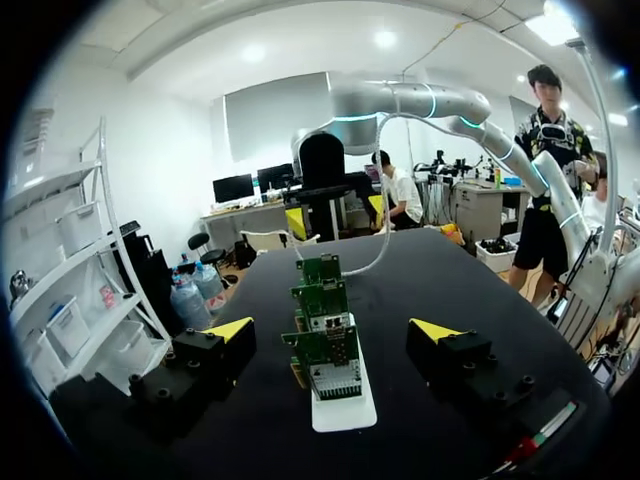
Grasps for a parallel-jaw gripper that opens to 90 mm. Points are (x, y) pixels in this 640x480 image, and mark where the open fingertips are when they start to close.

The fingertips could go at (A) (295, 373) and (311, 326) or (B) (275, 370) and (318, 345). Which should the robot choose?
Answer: A

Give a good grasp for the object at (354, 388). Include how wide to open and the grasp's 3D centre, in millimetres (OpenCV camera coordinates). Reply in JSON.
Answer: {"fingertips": [[280, 339], [368, 346]], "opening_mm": 83, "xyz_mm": [-7, 88, 172]}

